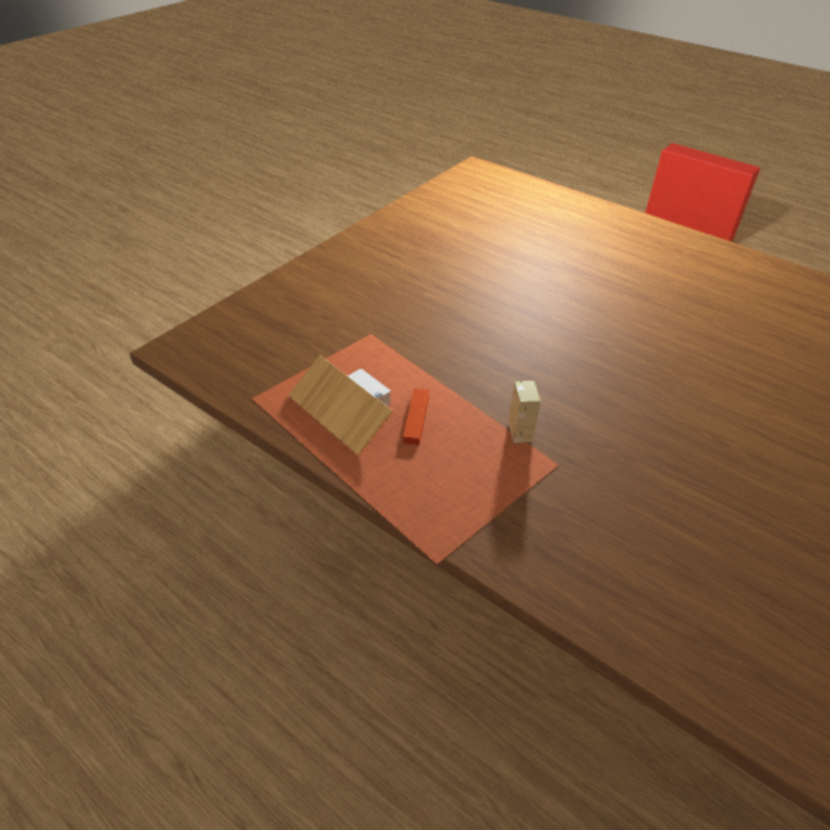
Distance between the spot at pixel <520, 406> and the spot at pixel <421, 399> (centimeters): 17.6
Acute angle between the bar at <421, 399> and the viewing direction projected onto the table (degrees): 8
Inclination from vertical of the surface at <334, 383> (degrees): 56
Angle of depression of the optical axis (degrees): 44
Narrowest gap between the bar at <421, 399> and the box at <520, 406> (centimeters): 13.2
